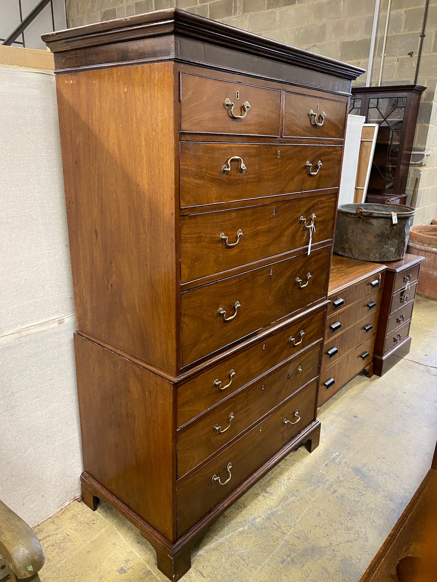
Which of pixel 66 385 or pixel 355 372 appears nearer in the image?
pixel 66 385

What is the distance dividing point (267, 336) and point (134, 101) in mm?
937

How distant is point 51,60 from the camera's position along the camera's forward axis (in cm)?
140

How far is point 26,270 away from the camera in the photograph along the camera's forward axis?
1496 millimetres

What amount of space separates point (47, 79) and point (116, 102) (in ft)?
1.15

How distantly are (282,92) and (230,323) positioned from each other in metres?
0.76

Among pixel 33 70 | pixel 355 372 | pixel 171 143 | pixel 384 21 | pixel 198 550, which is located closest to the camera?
pixel 171 143

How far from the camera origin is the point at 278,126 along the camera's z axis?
1.45 meters

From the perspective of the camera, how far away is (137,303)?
4.43ft

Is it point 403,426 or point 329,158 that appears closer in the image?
point 329,158

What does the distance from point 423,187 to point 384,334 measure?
244 cm

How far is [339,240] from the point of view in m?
2.99

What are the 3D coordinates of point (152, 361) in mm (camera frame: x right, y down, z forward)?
(-199, 213, 1363)

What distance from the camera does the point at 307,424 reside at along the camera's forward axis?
7.14ft

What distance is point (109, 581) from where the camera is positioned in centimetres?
152

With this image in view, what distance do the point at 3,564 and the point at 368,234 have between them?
2491 millimetres

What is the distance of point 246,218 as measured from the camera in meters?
1.42

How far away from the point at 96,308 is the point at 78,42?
791 mm

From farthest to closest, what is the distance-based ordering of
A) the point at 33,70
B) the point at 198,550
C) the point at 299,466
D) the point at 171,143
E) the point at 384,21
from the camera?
the point at 384,21, the point at 299,466, the point at 198,550, the point at 33,70, the point at 171,143

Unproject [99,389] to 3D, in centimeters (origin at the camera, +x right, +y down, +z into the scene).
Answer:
(-42, 35, 159)

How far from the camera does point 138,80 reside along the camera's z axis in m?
1.14

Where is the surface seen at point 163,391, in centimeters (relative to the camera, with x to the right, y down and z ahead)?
(-16, 30, 135)

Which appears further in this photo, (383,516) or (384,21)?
(384,21)
